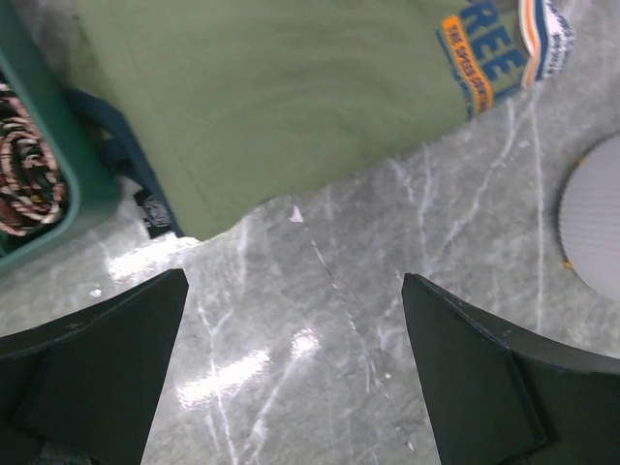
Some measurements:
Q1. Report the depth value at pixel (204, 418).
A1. approx. 32.4 centimetres

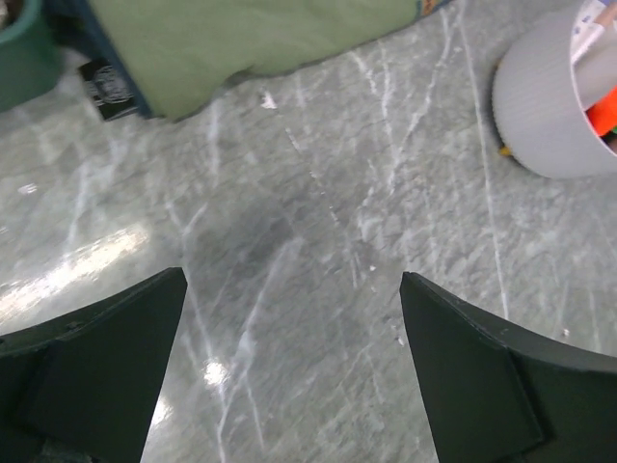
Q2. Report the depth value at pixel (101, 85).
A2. approx. 25.3 centimetres

